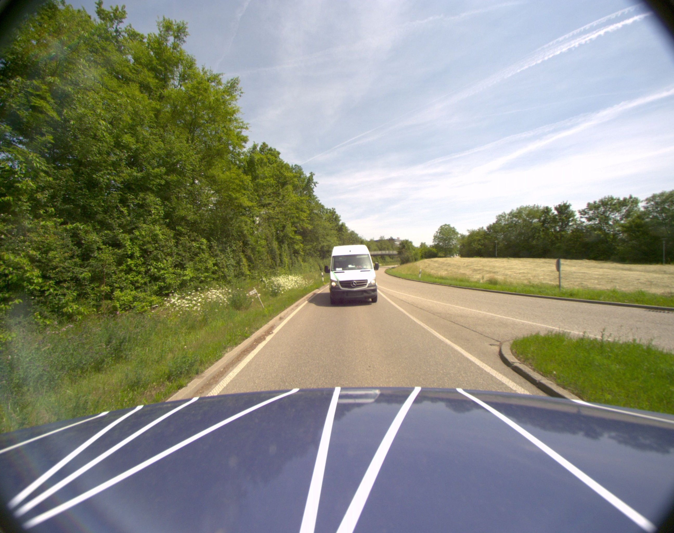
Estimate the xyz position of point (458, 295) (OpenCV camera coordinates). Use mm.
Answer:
(6213, 1345, 12265)

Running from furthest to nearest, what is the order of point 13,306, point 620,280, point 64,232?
1. point 620,280
2. point 64,232
3. point 13,306

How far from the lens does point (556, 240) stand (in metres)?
43.6

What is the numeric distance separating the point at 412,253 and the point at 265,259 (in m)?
55.8

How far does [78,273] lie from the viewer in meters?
6.64

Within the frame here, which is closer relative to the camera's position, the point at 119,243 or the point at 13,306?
the point at 13,306

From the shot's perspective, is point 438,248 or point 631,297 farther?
point 438,248

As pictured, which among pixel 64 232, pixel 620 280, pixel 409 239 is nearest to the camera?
pixel 64 232

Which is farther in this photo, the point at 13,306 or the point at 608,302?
the point at 608,302

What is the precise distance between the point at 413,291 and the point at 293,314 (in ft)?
27.3

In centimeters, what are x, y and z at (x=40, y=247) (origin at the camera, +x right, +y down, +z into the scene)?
(-719, -51, 572)

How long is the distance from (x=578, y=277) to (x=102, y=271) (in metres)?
23.9

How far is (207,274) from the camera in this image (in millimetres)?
11819

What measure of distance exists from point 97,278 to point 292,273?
17859mm

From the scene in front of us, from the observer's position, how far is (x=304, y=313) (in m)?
8.72

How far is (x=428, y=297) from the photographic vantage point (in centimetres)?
1148

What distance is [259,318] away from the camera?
7.52 metres

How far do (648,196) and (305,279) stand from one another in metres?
47.3

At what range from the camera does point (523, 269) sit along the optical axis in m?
20.6

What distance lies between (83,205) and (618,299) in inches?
715

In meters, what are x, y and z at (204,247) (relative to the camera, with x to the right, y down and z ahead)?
(-6.71, -1.10, 11.87)

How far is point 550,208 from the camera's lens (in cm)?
4832

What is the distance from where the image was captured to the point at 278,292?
13.7 meters
